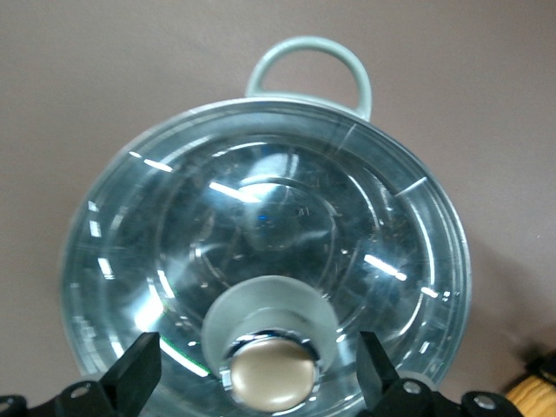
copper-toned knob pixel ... [270, 376]
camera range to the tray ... not in view
